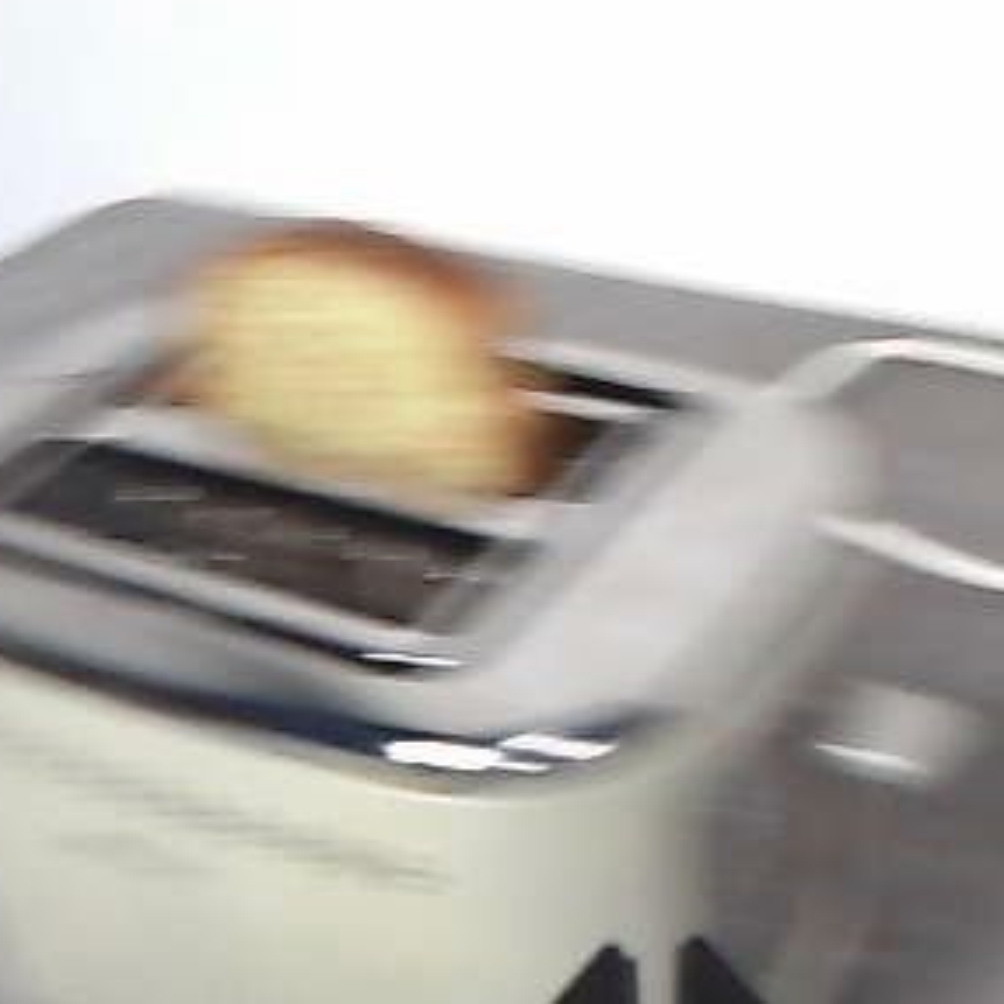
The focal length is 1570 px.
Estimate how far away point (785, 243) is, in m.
0.797
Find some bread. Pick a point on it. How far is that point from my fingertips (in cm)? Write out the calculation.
Where the fingertips would meet: pixel (659, 989), depth ≈ 12.3 cm
Bread: pixel (344, 344), depth ≈ 38.5 cm
Ahead = object depth − fingertip depth = 38.5 − 12.3 = 26.2 cm
Right of the fingertips ≈ -7.5 cm
Down from the fingertips ≈ -9.5 cm
Distance = √(ahead² + right² + down²) = √(26.2² + (-7.5)² + (-9.5)²) = 28.9 cm
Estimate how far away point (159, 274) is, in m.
0.936
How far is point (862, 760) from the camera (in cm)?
37.5
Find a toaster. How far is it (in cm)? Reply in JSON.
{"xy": [288, 774], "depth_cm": 31.9}
